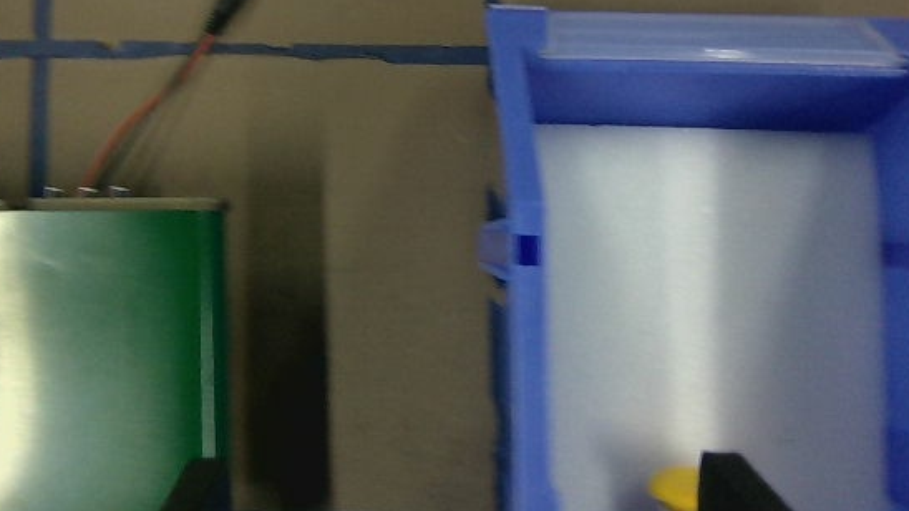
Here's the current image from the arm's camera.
### For the white foam to be kept by the crop, which half of the frame should be trimmed off, right or left?
Left.

### Picture a shutter sliding down over the image from the top. Which gets covered first: the yellow button at 674,486 or the white foam?
The white foam.

### Cutting away the image from the top down, is the yellow button at 674,486 gone before the white foam?
No.

